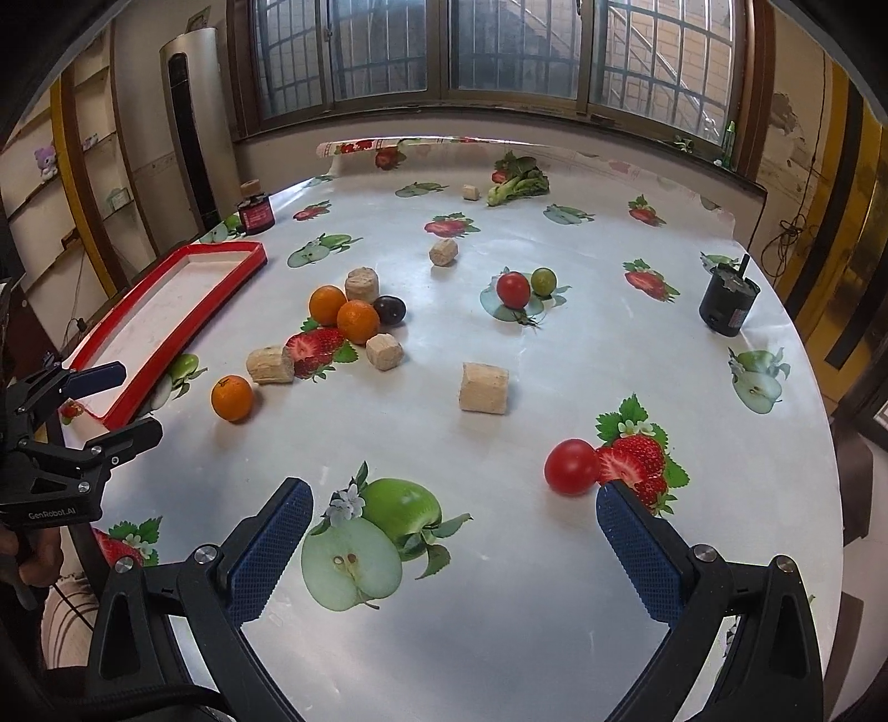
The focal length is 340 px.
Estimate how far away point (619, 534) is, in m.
0.089
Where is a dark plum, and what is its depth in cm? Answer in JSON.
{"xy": [388, 309], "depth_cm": 27.3}
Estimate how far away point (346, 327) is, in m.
0.258
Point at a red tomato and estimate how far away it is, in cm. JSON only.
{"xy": [571, 466], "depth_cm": 17.4}
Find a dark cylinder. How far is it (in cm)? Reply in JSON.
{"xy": [727, 304], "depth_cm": 26.6}
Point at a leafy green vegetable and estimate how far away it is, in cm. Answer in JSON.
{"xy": [519, 180], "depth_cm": 50.6}
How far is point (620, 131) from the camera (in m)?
0.879
